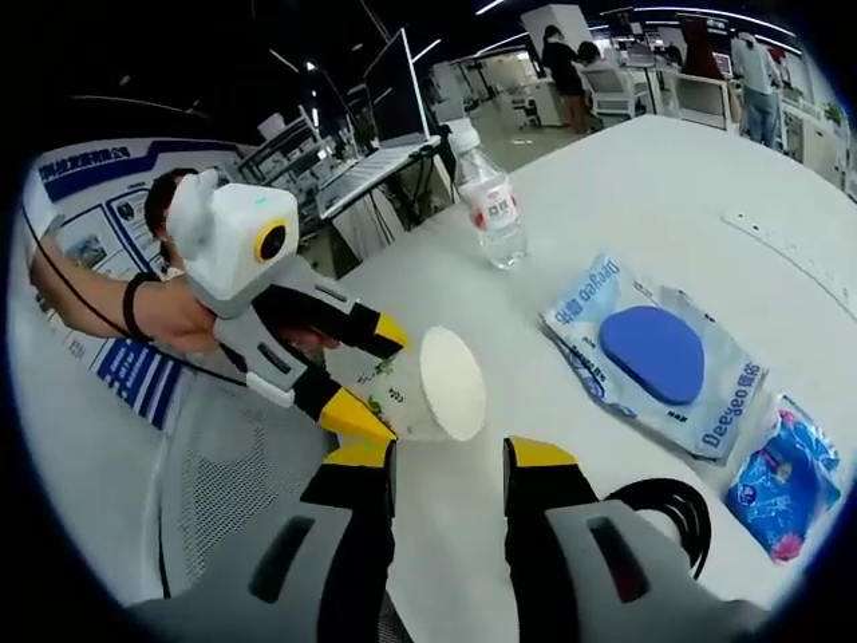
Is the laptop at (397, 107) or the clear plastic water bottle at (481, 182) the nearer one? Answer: the clear plastic water bottle
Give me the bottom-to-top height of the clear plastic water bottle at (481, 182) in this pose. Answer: I'd say 16.8 cm.
